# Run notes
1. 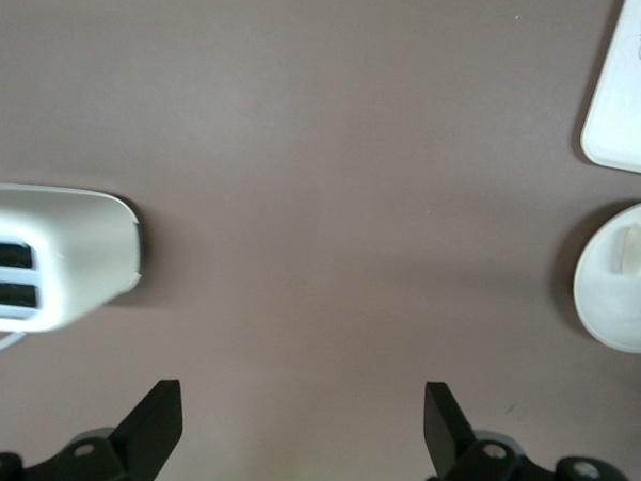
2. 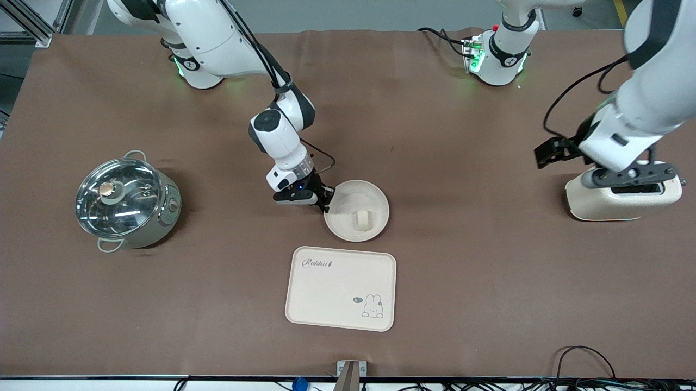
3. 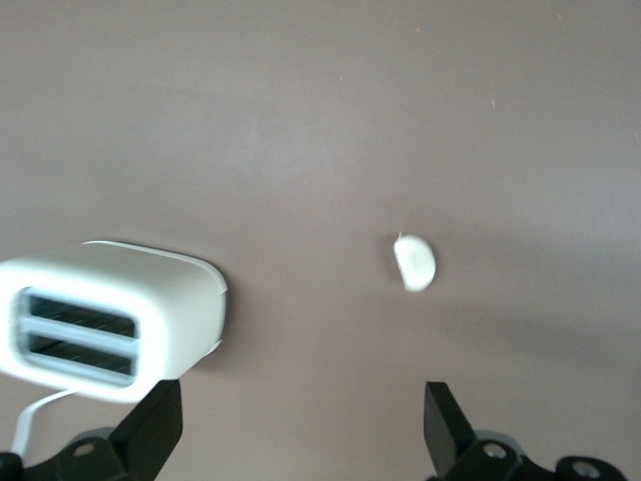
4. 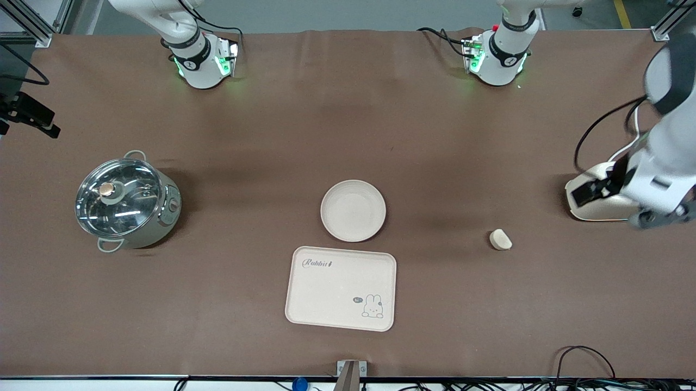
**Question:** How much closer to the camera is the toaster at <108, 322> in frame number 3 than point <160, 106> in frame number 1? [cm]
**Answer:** 8.6 cm

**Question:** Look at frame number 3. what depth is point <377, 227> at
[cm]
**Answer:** ~52.1 cm

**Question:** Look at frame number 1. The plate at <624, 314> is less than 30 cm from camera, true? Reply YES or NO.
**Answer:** NO

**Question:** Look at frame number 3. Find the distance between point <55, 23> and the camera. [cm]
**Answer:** ~55.9 cm

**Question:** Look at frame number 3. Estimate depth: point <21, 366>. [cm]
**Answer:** ~44.0 cm

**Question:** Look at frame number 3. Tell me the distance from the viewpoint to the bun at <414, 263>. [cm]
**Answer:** ~50.9 cm

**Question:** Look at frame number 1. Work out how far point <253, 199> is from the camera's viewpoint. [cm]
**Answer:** ~54.1 cm

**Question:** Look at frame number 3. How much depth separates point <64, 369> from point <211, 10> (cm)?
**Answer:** ~8.2 cm

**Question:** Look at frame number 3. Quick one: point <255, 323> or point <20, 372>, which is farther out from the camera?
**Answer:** Point <255, 323>

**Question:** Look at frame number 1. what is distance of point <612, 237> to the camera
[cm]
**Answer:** ~51.9 cm

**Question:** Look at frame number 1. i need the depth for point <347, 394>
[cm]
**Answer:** ~59.3 cm

